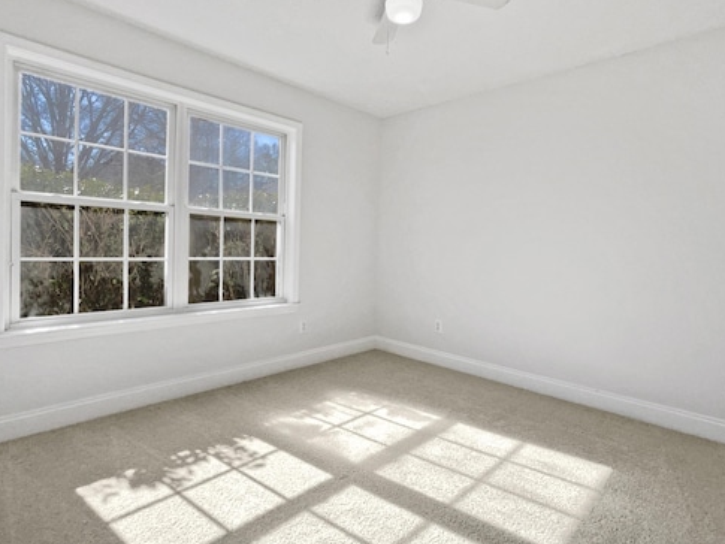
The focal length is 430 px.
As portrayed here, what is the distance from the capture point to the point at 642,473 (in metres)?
2.27

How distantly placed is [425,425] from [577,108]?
8.64 ft

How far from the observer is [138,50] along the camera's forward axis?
2.89 m

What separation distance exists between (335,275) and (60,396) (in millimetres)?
2412

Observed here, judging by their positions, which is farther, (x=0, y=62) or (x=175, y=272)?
(x=175, y=272)

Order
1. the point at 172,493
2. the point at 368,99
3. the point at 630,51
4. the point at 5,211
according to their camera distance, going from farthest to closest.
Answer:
the point at 368,99 > the point at 630,51 > the point at 5,211 > the point at 172,493

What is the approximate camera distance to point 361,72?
3476mm

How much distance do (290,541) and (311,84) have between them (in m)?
3.44

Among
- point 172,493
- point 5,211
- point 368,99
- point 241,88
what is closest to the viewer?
point 172,493

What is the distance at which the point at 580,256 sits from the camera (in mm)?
3248

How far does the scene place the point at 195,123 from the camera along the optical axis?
3.33 m

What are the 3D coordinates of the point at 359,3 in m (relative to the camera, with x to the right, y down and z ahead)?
(-0.01, -1.61, 2.48)

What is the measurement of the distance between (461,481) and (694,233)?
219 cm

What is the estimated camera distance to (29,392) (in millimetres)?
2586

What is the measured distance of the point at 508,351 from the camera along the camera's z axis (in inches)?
146

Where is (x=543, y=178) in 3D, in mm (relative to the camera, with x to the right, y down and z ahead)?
(1493, -774, 3431)

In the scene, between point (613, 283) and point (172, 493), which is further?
point (613, 283)

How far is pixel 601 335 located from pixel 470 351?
3.86 feet

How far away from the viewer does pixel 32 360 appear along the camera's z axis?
8.49 ft

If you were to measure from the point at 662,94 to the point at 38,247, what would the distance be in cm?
419

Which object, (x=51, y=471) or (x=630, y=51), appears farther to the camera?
(x=630, y=51)

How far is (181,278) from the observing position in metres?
3.29

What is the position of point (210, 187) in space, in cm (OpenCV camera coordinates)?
(-123, -69, 345)
